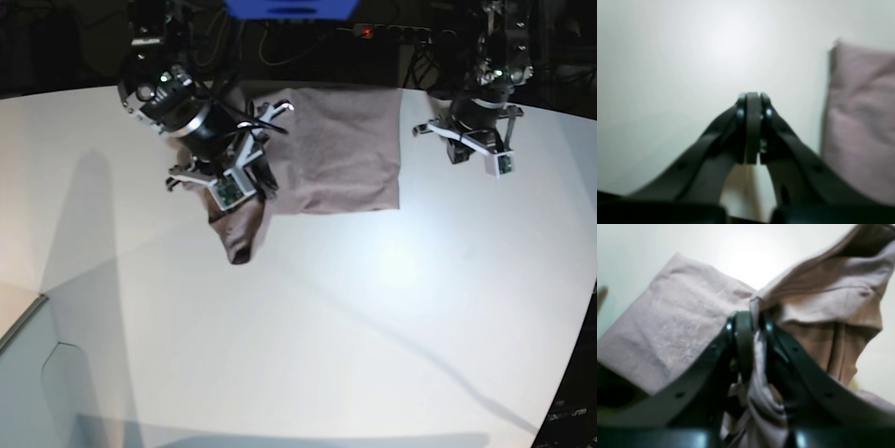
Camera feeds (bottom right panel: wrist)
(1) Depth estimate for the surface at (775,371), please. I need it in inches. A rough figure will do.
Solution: 4 inches
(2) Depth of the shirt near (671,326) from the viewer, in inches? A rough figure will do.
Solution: 9 inches
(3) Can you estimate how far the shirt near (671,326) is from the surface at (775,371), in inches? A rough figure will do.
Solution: 7 inches
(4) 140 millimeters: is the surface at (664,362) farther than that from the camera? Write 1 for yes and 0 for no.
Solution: 1
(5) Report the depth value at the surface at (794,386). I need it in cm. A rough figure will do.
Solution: 7 centimeters
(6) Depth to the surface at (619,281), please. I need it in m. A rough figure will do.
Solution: 0.25 meters
